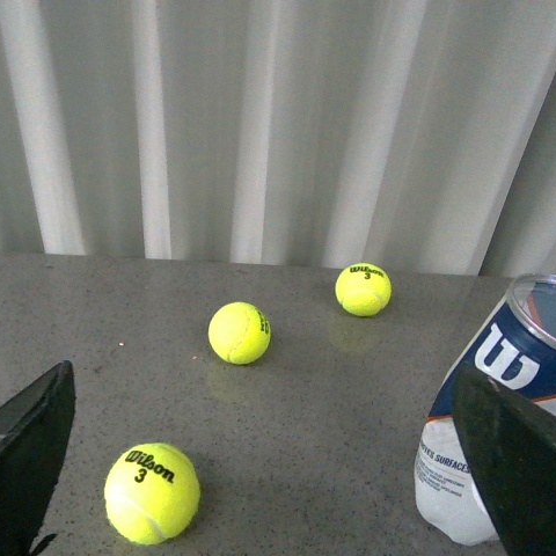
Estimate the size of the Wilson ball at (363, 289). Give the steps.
Real size ≈ 6.8 cm
Opposite edges: (335, 289), (390, 289)
Size in pixels = 390 - 335 = 55 px
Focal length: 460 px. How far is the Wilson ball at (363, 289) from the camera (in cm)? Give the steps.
Depth = focal length × real size / size in pixels = 460 × 6.8 / 55 = 56.9 cm
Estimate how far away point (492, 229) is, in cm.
66.4
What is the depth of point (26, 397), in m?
0.08
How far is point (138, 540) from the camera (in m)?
0.31
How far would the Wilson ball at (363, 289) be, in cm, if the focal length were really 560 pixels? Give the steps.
Depth = focal length × real size / size in pixels = 560 × 6.8 / 55 = 69.2 cm
